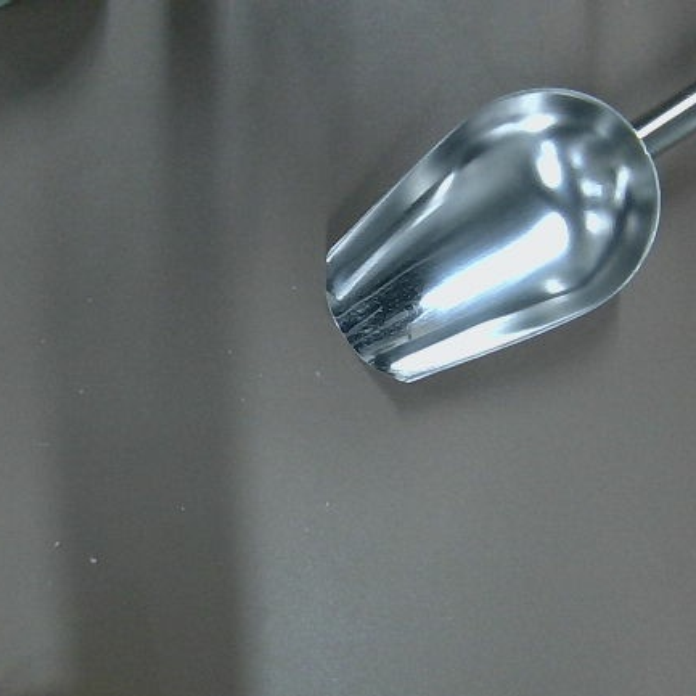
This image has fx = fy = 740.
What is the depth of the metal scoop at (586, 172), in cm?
31.3
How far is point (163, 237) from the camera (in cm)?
35.7
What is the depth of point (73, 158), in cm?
35.7
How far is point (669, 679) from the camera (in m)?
0.361
